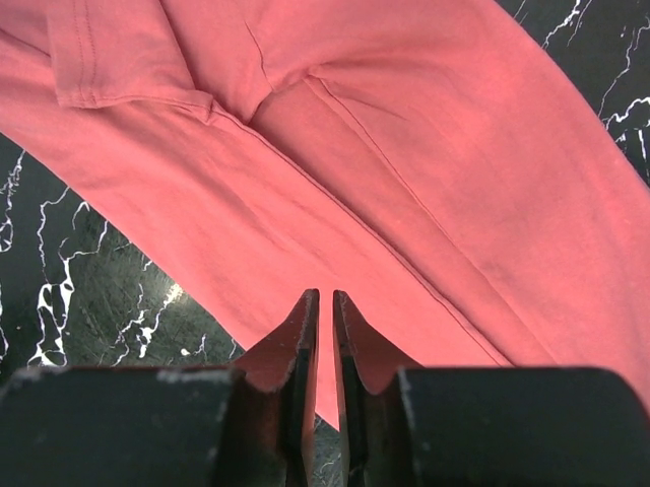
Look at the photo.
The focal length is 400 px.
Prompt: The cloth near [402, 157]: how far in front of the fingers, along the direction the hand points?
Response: Approximately 11.4 cm

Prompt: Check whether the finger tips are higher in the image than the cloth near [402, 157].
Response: No

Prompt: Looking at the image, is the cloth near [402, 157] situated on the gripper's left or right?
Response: Right

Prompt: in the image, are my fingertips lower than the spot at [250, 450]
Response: No

